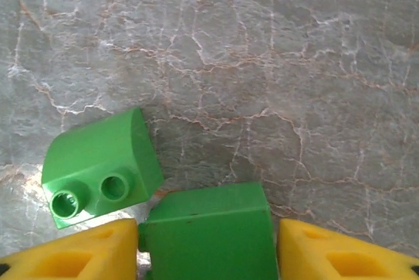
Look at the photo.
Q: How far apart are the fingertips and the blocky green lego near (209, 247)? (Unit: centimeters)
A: 0.5
